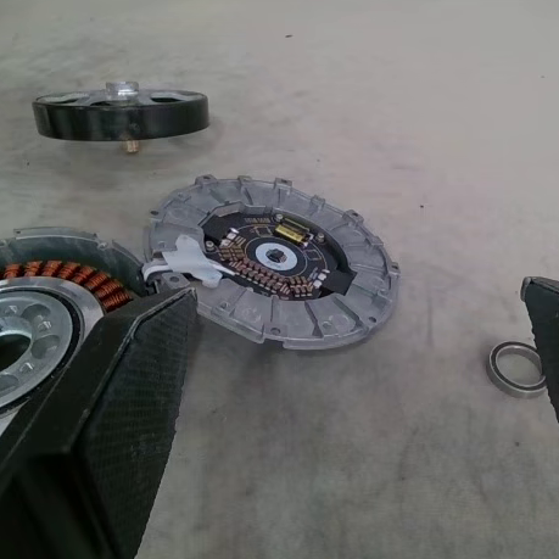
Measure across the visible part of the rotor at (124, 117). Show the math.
Real size: about 7.6 cm
Edges: (34, 117), (208, 117)
Apparent size = 208 - 34 = 174 px
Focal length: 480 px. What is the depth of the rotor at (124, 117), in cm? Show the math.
Depth = focal length * real size / apparent size = 480 * 7.6 / 174 = 21.0 cm
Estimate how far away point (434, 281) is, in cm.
17.7
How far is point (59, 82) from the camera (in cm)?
28.8
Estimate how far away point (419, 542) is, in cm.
11.4
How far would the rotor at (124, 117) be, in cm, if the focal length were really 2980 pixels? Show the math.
Depth = focal length * real size / apparent size = 2980 * 7.6 / 174 = 130.2 cm
